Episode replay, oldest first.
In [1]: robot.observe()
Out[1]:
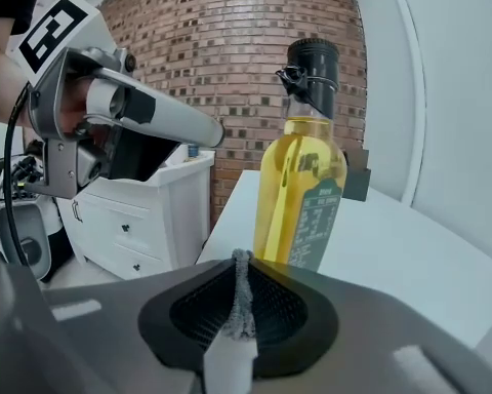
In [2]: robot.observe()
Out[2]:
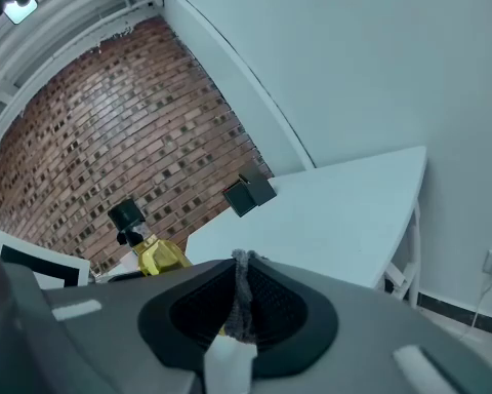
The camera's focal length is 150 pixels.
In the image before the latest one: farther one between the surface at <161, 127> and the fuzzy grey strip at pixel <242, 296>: the fuzzy grey strip at pixel <242, 296>
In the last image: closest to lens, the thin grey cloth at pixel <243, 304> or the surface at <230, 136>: the thin grey cloth at pixel <243, 304>
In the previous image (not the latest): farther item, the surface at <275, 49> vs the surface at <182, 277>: the surface at <275, 49>
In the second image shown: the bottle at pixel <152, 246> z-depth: 154 mm
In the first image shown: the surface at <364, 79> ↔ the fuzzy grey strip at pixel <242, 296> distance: 1028 mm
